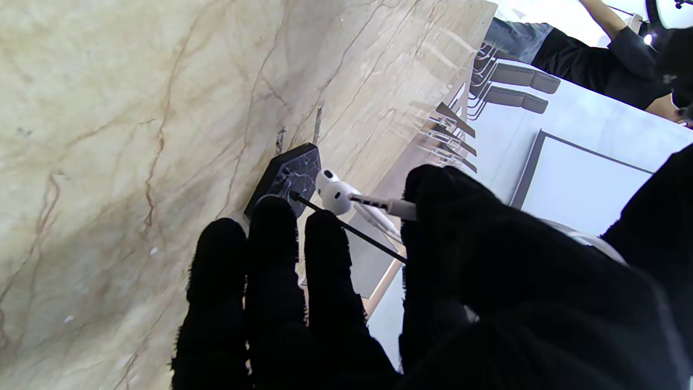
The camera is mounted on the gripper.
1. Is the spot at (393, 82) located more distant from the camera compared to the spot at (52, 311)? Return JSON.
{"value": true}
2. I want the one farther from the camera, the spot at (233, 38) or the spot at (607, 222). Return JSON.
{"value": "spot at (607, 222)"}
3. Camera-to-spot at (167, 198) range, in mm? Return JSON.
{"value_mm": 179}
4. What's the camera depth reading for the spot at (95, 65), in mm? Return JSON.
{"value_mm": 116}
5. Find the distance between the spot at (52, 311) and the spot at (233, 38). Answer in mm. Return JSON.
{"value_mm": 164}
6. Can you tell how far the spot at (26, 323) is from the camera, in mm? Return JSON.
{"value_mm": 143}
